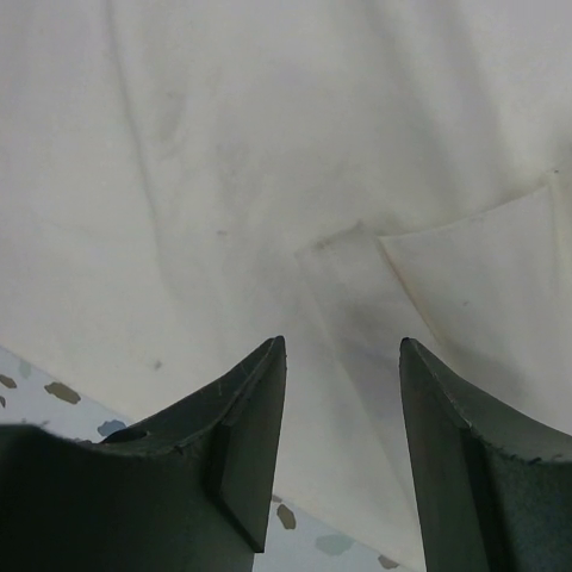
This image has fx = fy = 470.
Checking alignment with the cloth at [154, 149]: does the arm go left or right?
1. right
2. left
2. left
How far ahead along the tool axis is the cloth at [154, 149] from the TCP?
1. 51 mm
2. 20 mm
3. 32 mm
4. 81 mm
4. 81 mm
